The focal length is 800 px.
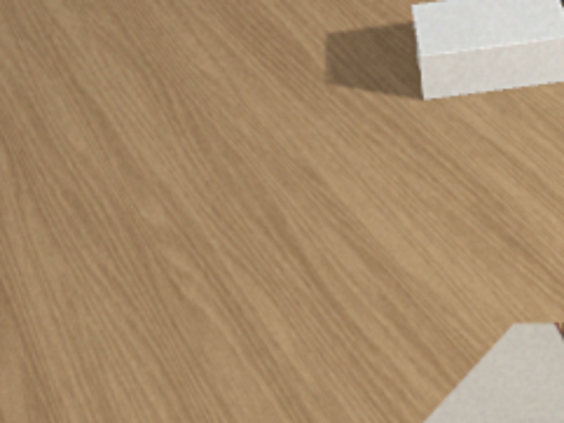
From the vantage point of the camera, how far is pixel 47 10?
495 millimetres

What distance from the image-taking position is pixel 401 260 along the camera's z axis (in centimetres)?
30.2

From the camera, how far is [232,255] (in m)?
0.32

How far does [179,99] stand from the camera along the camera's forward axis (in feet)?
1.33

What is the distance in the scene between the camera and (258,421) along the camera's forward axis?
0.874ft

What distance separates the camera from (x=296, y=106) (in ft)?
1.26

